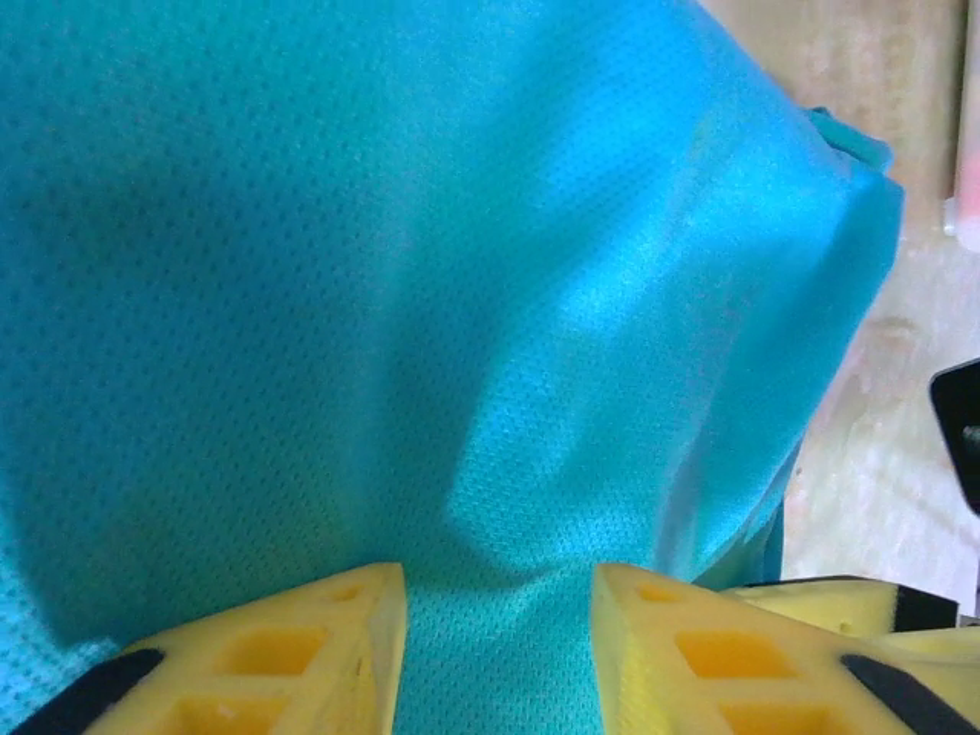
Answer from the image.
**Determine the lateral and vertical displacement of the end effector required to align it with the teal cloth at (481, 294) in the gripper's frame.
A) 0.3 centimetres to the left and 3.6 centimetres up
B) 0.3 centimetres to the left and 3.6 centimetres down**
A

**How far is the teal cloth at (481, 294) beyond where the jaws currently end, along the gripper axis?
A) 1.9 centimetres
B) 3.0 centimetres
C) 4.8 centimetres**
A

